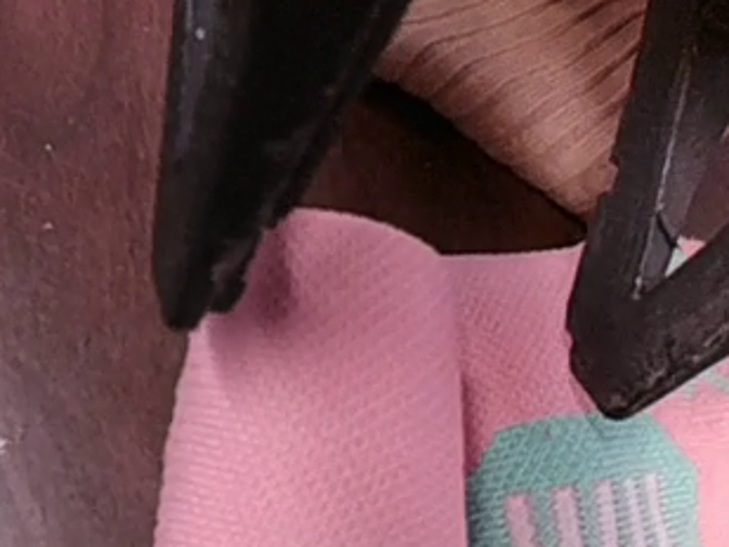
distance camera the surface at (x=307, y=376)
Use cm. ~9.0 centimetres
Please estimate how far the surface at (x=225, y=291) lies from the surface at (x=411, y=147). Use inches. ~3.3 inches
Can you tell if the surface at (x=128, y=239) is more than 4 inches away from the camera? yes
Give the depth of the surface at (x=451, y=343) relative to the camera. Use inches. ~4.1 inches
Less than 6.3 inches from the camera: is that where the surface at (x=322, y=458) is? yes
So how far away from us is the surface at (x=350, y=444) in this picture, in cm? ~8.8 centimetres
